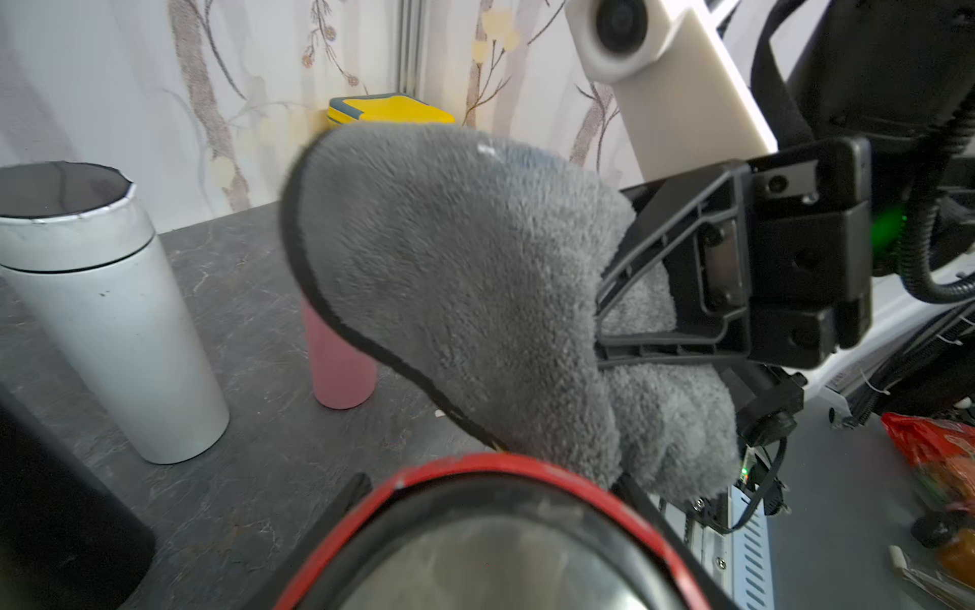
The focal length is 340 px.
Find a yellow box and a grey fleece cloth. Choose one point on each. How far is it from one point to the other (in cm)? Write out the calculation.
Yellow box: at (387, 107), depth: about 66.0 cm
Grey fleece cloth: at (452, 238), depth: about 8.9 cm
Difference across the image: about 39.1 cm
Depth difference = 66.0 - 8.9 = 57.1 cm
Total distance = sqrt(difference across the image^2 + depth difference^2) = sqrt(39.1^2 + 57.1^2) = 69.2 cm
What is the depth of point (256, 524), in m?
0.28
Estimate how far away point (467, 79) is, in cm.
71.7
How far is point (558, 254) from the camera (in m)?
0.08
